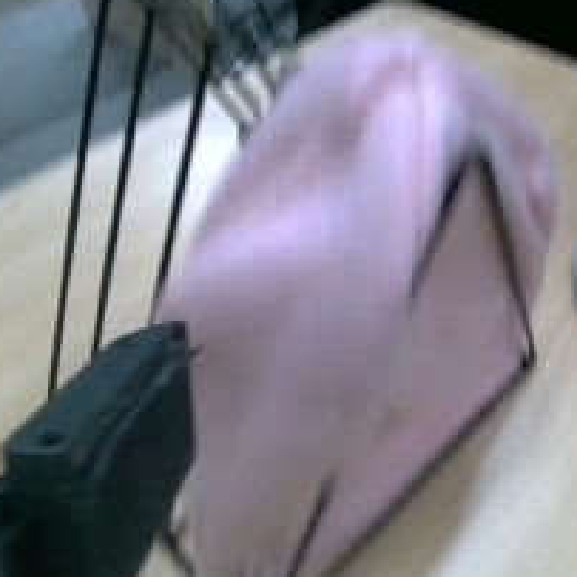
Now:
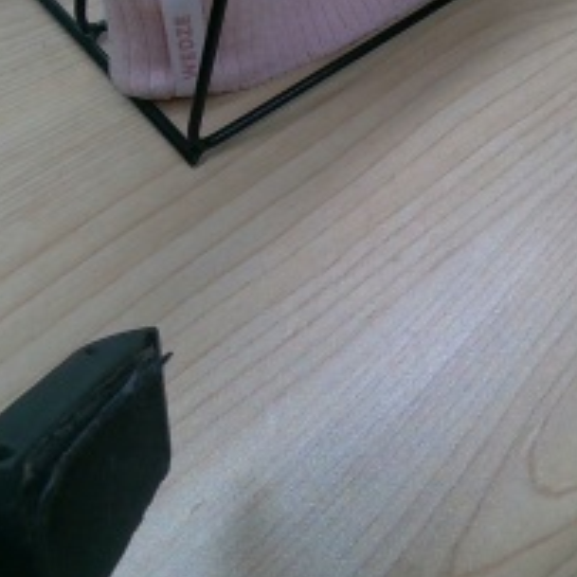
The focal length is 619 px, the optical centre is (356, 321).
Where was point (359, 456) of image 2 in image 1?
out of view
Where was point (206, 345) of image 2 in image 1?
out of view
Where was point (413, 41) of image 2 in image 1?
[413, 515]
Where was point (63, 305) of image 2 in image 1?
out of view
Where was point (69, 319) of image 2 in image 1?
out of view
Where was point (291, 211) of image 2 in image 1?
out of view
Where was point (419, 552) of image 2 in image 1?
out of view
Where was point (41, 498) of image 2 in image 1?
on the gripper
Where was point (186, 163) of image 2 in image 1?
out of view
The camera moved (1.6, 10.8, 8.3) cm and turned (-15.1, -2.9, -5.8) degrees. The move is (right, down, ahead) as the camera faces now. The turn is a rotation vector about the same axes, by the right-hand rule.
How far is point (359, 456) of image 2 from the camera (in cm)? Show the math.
Match in image 1: out of view, so can't triangulate
Depth ≈ 14.5 cm
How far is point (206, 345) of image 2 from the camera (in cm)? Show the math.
Match in image 1: out of view, so can't triangulate
Depth ≈ 15.7 cm
